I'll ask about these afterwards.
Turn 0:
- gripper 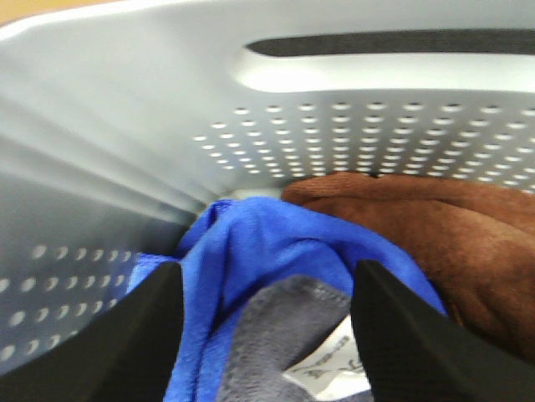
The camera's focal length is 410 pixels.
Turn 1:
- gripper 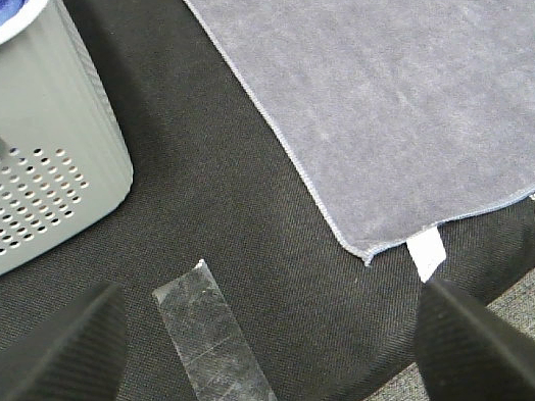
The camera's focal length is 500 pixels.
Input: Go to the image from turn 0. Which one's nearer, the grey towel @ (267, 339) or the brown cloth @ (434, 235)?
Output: The grey towel is closer to the camera.
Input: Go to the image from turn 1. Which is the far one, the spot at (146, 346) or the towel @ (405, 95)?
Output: It's the towel @ (405, 95).
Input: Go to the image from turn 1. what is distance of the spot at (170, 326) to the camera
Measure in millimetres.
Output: 353mm.
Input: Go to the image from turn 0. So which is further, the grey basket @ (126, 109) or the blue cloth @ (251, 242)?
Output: The blue cloth, it's more distant.
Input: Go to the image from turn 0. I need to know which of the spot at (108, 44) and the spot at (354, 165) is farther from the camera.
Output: The spot at (354, 165), it's more distant.
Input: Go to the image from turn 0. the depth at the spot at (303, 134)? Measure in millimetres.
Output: I'd say 147mm.
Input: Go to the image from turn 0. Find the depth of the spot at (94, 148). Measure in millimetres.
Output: Its depth is about 132mm.
